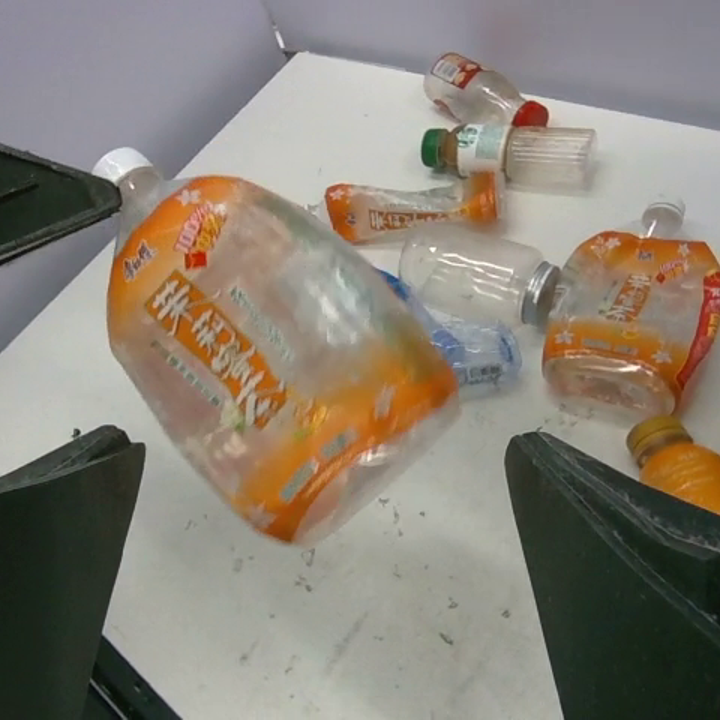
Query: If the camera had to face the white bottle cap at (125, 158) squarely, which way would it rotate, left or right?
A) left
B) right
Result: A)
Query: Approaching the white bottle cap at (125, 158) to sweep it apart from the orange bottle at (686, 468): come at it from the right or left, in camera terms?
A) left
B) right
Result: B)
Query: Does the orange bottle at (686, 468) come before or after the image centre in a right-to-left scan?
A) after
B) before
Result: B)
